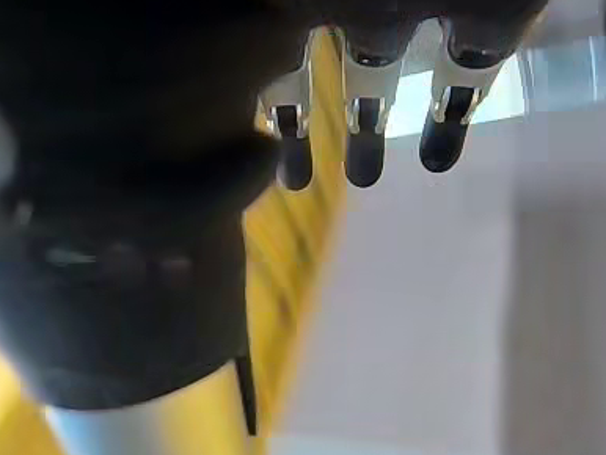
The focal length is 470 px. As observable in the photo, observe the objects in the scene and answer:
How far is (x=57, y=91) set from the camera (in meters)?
0.048

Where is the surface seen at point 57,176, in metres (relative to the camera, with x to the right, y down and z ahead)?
(-0.026, -0.005, 0.053)

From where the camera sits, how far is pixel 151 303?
0.061m

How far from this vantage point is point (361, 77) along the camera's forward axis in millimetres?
153

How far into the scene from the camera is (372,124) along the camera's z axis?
0.174 meters

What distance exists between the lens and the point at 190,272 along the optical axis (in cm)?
6.1

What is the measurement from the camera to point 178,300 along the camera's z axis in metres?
0.062

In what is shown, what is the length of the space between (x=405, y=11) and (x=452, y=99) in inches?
3.80

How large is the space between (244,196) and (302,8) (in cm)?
2.3

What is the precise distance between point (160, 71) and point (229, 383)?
45mm

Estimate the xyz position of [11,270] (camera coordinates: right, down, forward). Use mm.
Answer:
(-33, 5, 56)

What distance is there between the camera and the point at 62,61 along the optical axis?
0.154 feet

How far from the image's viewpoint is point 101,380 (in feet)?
0.215

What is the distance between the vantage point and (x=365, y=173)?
19.2 centimetres

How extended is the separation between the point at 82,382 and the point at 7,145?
33mm

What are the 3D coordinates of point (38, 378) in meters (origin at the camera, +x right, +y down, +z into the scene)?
(-0.036, 0.021, 0.066)
